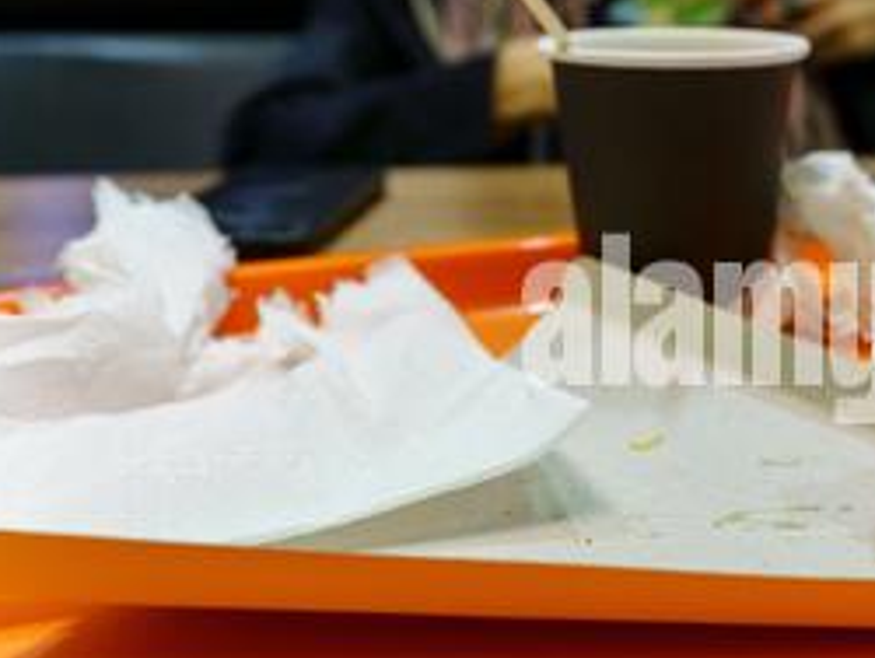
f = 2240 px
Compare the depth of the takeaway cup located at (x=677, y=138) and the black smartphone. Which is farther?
the black smartphone

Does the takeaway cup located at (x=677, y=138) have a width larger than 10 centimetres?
no

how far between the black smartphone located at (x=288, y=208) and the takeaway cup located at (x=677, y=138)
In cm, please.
about 25.1 centimetres

